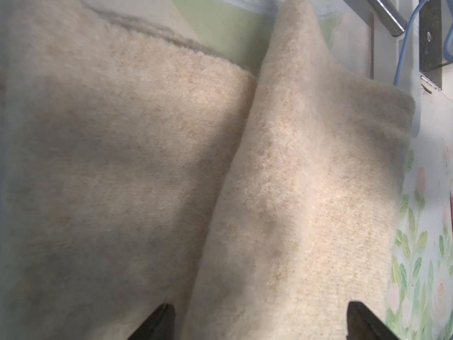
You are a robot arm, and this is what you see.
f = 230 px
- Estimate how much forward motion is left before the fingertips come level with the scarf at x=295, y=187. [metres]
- 0.049 metres
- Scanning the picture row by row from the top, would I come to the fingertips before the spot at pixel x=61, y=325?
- yes
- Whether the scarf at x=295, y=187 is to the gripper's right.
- yes
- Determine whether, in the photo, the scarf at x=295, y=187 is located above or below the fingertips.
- above
